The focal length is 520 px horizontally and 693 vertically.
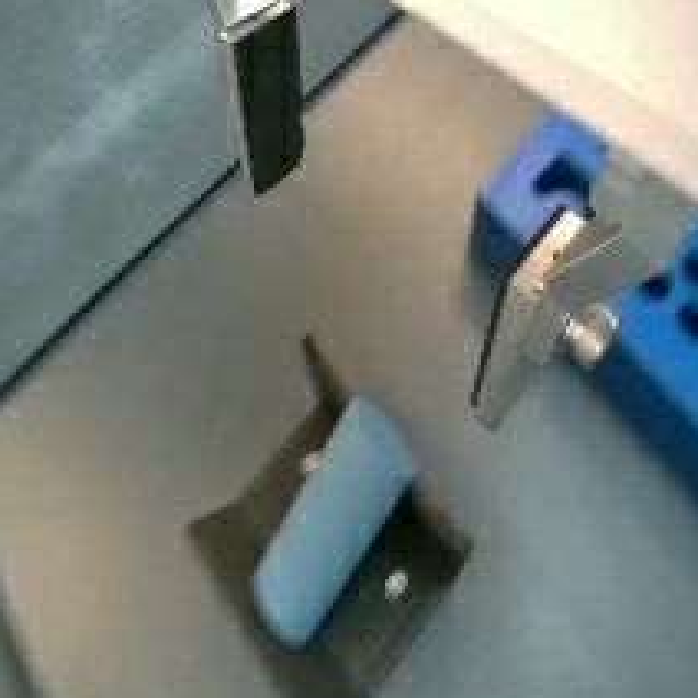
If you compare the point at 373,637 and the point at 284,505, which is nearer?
the point at 373,637

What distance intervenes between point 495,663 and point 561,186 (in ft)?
0.768

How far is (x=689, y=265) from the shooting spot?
1.006ft

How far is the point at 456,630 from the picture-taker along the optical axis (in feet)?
0.961

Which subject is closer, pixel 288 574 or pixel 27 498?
pixel 288 574

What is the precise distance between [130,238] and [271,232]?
0.107 m

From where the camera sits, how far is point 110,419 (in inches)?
14.07

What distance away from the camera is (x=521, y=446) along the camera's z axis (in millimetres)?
325

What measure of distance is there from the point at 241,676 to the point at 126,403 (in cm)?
16.2

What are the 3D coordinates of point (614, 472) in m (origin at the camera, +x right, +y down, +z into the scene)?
(0.164, 0.057, 0.314)

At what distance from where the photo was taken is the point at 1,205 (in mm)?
356

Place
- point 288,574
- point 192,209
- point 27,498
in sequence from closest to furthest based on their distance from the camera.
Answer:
point 288,574 → point 27,498 → point 192,209

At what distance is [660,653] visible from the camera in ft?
0.916

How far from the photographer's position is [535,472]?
0.318 m

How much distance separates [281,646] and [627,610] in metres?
0.196

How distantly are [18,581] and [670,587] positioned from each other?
400mm

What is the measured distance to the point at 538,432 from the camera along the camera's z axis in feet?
1.072

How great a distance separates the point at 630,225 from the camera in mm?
89

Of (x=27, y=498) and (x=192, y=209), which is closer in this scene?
(x=27, y=498)

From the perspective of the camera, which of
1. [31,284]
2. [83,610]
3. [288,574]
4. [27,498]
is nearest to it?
[288,574]

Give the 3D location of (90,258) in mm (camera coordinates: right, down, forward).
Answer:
(-191, -50, 380)

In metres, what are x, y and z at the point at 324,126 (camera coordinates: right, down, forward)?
(-0.020, -0.137, 0.426)

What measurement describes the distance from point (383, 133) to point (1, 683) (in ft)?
1.255
